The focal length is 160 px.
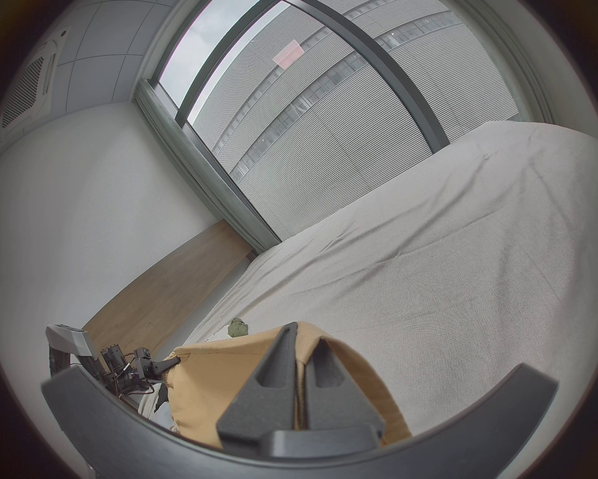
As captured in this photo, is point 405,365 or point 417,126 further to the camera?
point 417,126

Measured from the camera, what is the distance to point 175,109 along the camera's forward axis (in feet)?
3.643

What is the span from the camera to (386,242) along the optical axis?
376 mm

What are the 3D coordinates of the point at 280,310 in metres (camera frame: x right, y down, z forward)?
(-0.053, 0.208, 0.452)

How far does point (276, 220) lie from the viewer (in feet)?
4.436

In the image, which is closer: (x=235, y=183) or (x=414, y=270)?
(x=414, y=270)

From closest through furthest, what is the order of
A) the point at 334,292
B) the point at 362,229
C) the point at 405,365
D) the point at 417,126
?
the point at 405,365
the point at 334,292
the point at 362,229
the point at 417,126

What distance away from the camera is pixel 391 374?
0.145 m

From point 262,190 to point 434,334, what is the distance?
1325 mm

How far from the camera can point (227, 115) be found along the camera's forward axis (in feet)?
3.440

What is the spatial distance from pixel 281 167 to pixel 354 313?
1111 millimetres

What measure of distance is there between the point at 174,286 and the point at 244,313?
0.652 metres

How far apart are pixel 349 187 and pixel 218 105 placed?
125.5 centimetres

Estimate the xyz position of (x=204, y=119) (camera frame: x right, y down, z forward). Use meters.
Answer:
(-0.848, -1.085, 1.135)

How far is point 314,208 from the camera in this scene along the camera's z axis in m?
1.180

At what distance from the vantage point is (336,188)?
3.474 feet

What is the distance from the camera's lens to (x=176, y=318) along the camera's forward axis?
2.555 ft

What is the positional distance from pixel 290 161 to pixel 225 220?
768 millimetres

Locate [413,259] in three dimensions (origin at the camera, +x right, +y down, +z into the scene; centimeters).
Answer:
(22.2, 3.9, 27.1)

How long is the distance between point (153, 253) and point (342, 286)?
1.219m

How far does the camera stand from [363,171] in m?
0.947

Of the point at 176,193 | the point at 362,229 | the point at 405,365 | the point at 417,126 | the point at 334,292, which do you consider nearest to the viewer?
the point at 405,365

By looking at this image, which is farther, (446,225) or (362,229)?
(362,229)
